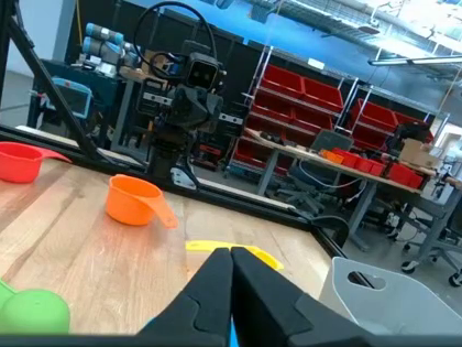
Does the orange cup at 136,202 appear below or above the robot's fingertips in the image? The orange cup at 136,202 appears above the robot's fingertips in the image.
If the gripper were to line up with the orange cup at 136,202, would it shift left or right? Looks like left.
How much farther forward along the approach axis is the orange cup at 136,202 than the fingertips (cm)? 39.1cm or so.
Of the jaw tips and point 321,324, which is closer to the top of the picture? The jaw tips are nearer the top of the picture than point 321,324.
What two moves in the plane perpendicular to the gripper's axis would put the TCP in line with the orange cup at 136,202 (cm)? Go 9.3cm to the left and 12.9cm down.
